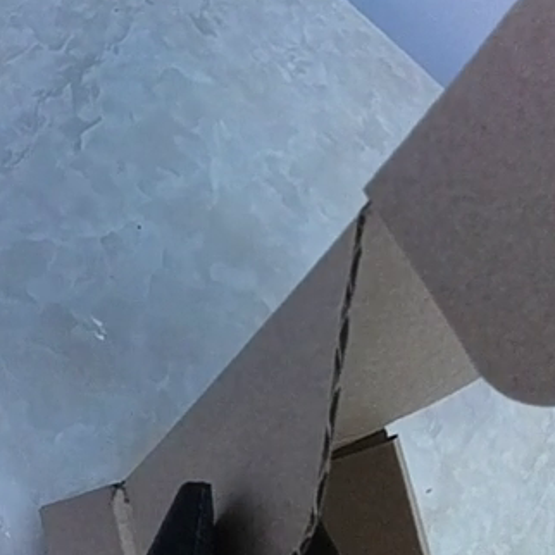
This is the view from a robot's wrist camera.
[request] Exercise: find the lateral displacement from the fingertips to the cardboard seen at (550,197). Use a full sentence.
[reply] To line the gripper up with the cardboard seen at (550,197), it needs to move 3 centimetres right.
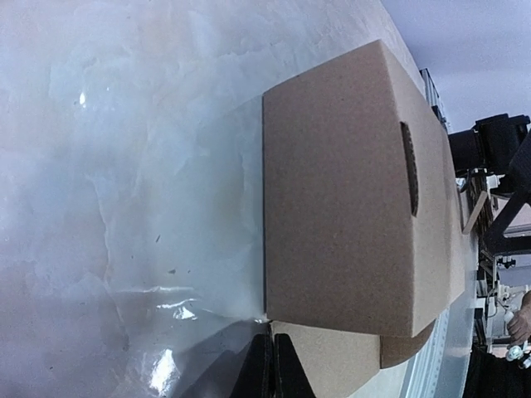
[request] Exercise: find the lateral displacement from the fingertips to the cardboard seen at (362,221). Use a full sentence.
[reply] To line the gripper up with the cardboard seen at (362,221), it needs to move 3 centimetres right.
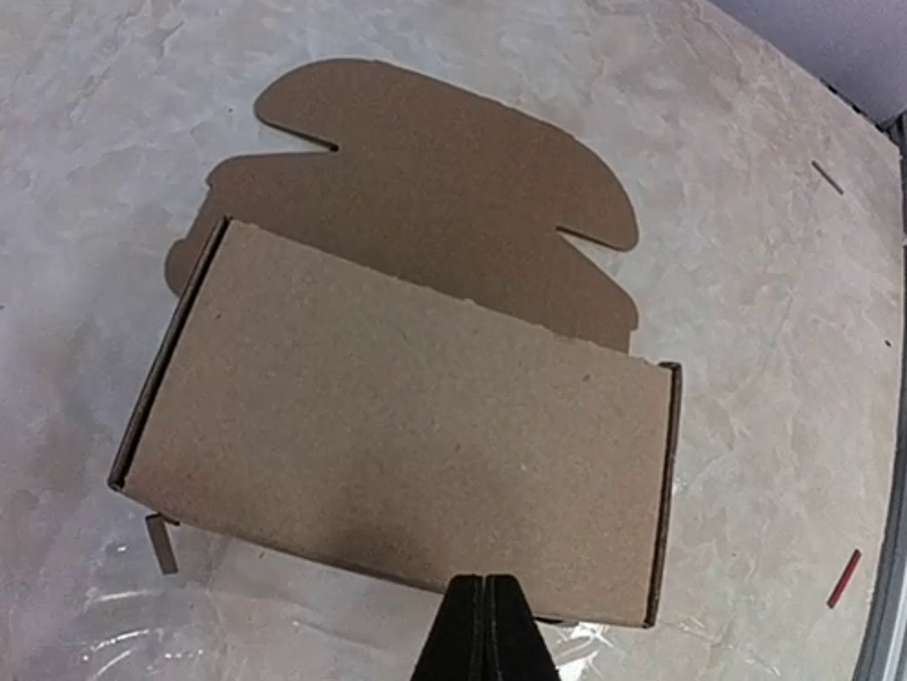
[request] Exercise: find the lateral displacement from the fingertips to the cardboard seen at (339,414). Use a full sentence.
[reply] To line the gripper up with the cardboard seen at (339,414), it needs to move 3 centimetres left.
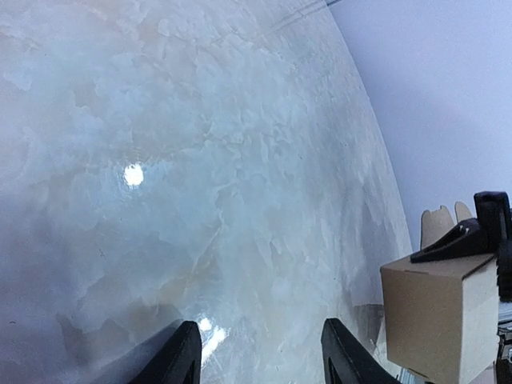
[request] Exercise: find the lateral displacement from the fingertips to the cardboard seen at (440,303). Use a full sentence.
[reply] To line the gripper up with the cardboard seen at (440,303), it needs to move 15 centimetres right.
